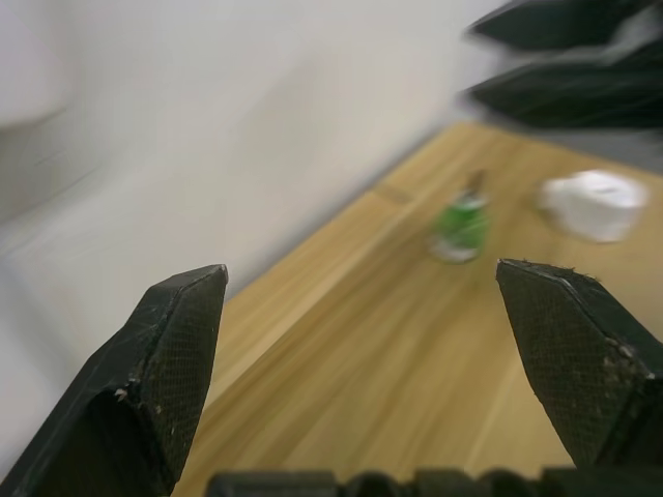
the depth at pixel column 394, row 357?
=> Roughly 10.7 inches.
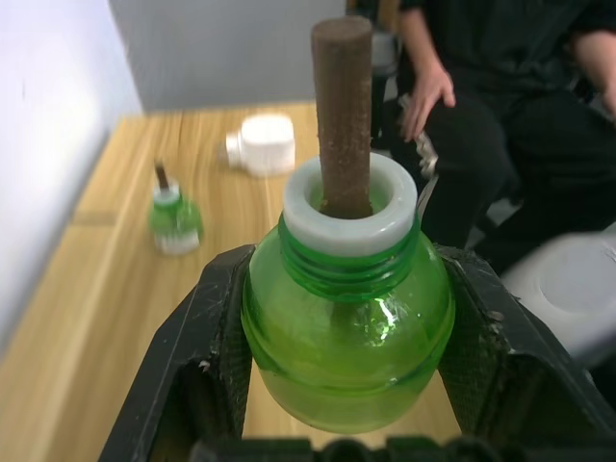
the depth at the green liquid bottle at column 346, row 328?
=> Roughly 2.5 inches.
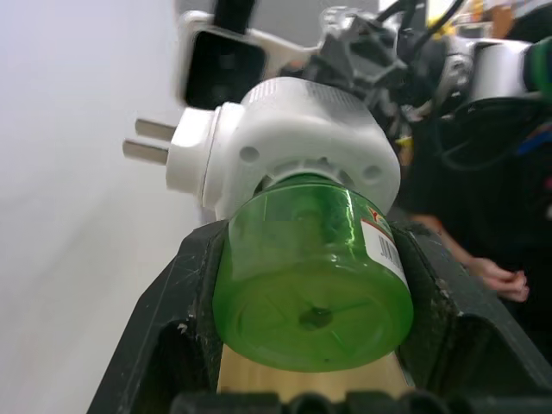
the depth at pixel column 191, row 47?
=> Roughly 6.2 inches.
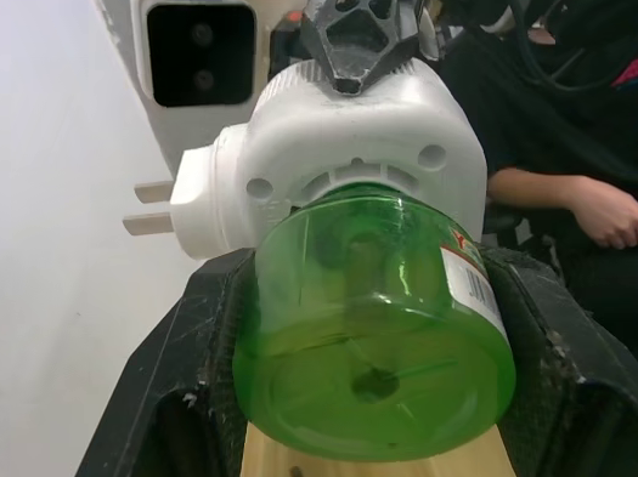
the depth at the seated person at column 589, row 157?
=> Roughly 34.1 inches.
